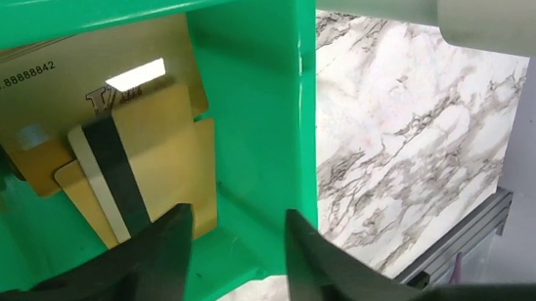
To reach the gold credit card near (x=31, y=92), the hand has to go left.
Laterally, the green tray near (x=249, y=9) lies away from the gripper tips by 6 mm right.
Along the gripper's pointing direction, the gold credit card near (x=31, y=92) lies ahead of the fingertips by 29 mm.
